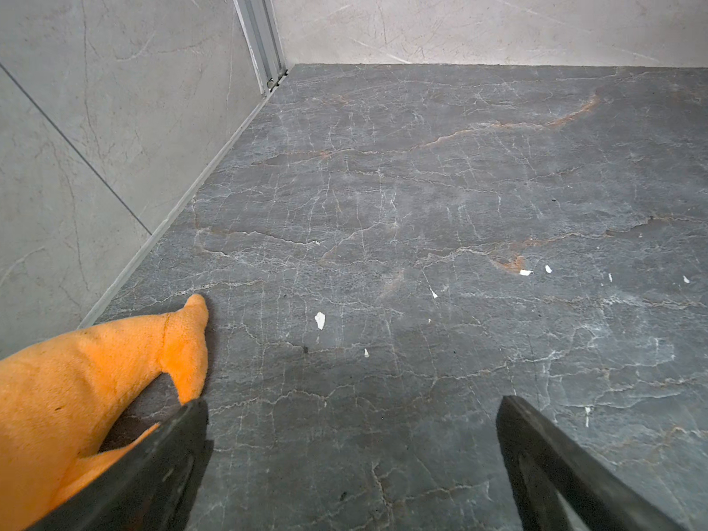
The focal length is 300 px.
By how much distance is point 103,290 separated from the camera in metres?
0.260

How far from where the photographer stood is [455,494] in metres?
0.130

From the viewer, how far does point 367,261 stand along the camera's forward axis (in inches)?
7.94

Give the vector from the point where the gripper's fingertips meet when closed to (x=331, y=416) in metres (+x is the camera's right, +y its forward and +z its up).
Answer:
(-0.012, 0.055, -0.024)

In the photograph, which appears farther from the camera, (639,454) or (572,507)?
(639,454)

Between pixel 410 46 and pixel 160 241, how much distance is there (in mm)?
368

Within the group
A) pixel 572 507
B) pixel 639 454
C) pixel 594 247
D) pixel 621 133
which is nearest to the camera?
pixel 572 507

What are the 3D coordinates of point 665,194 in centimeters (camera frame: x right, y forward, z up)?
(21.9, 20.7, 4.7)

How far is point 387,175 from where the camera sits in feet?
0.812

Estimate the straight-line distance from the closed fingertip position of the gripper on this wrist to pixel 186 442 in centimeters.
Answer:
4.9

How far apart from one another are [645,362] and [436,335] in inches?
4.00

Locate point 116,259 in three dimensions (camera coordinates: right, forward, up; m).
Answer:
(-0.213, 0.268, 0.006)

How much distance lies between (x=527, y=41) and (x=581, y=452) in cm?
42.8

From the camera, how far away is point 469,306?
17.6 centimetres

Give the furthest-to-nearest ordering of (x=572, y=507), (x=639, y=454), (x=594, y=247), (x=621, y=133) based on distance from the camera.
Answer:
(x=621, y=133), (x=594, y=247), (x=639, y=454), (x=572, y=507)

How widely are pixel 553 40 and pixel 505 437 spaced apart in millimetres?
424

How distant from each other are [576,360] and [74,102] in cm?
37.0

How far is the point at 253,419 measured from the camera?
155mm

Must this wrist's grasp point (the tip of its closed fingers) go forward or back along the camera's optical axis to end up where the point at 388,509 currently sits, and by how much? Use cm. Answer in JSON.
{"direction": "forward", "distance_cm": 3.3}

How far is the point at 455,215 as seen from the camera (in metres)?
0.216

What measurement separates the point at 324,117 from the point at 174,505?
31.1 cm

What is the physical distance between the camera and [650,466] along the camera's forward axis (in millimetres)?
128

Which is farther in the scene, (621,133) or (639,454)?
(621,133)

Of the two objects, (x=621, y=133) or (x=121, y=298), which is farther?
(x=621, y=133)

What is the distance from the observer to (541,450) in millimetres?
75

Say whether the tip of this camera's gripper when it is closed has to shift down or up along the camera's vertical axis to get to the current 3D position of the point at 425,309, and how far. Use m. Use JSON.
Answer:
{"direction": "up", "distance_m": 0.022}

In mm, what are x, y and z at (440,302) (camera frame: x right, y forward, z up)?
(52, 179, -20)
